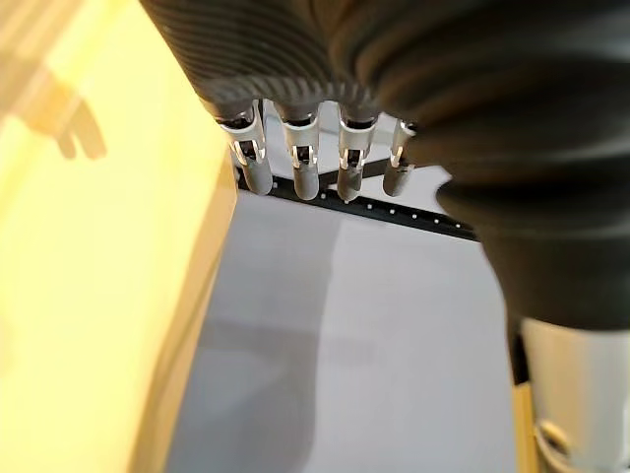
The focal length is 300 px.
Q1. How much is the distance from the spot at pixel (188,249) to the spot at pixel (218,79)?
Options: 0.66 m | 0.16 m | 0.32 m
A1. 0.32 m

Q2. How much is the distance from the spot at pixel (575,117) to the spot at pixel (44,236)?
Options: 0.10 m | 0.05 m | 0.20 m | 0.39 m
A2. 0.20 m

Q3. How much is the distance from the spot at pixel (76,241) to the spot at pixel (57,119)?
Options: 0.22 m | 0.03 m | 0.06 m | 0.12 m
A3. 0.06 m

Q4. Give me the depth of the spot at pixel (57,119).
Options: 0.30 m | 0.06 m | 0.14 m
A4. 0.14 m

